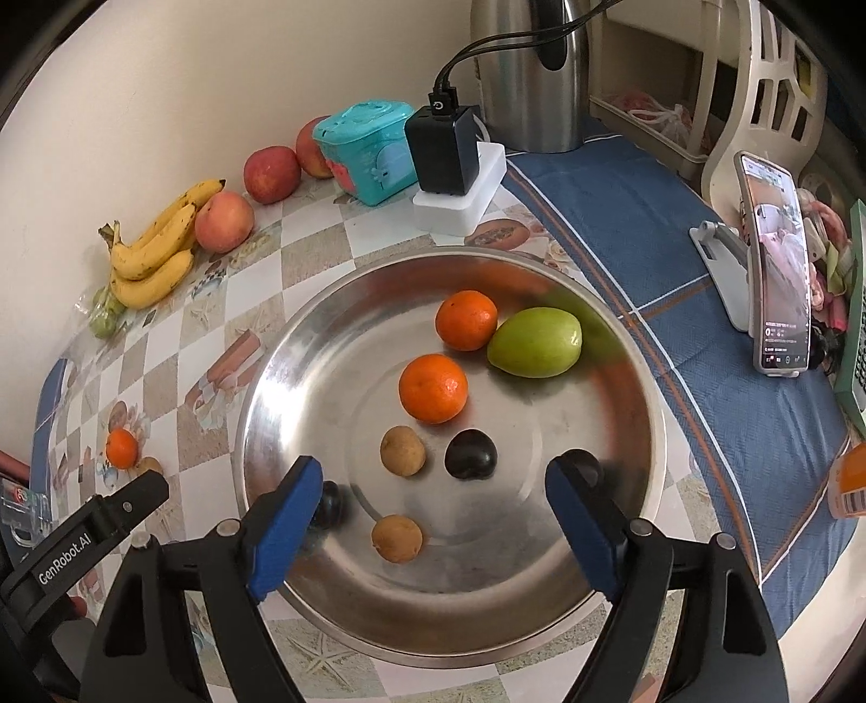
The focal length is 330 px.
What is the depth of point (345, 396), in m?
0.21
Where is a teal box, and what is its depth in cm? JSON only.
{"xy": [362, 143], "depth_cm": 22.0}
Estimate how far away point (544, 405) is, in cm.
18.1
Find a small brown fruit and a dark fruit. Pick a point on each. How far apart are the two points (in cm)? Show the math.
Small brown fruit: at (401, 450), depth: about 16.4 cm
Dark fruit: at (470, 455), depth: about 15.8 cm
Difference across the image: about 3.4 cm
Depth difference = 16.4 - 15.8 = 0.6 cm
Straight-line distance = sqrt(difference across the image^2 + depth difference^2) = sqrt(3.4^2 + 0.6^2) = 3.5 cm
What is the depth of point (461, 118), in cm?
17.4
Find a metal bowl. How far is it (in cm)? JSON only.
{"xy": [494, 584], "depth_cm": 14.4}
